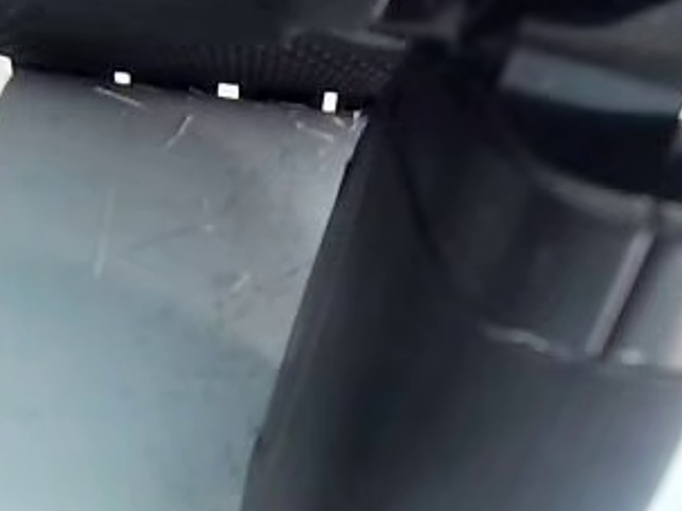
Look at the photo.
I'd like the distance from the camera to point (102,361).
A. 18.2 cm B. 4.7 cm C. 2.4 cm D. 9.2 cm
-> D
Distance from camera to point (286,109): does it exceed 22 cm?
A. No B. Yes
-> A
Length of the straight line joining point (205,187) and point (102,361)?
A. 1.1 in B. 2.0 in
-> A
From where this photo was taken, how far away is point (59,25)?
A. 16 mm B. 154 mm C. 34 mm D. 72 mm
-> D
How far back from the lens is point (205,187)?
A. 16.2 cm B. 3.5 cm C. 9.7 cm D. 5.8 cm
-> C
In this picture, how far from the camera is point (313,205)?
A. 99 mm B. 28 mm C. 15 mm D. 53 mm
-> A
